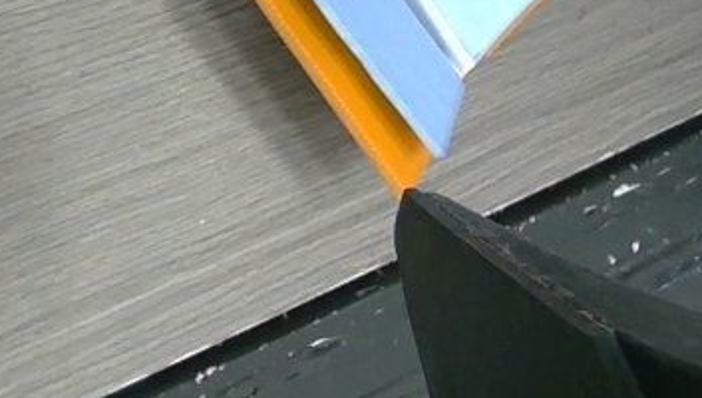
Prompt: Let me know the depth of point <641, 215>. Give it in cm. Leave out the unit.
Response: 46.0

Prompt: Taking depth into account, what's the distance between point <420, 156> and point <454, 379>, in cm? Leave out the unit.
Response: 21.4

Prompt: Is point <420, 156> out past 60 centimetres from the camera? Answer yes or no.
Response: no

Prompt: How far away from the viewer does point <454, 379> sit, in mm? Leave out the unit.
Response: 131

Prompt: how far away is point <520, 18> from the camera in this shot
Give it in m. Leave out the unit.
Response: 0.404

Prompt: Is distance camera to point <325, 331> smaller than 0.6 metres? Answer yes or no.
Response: yes

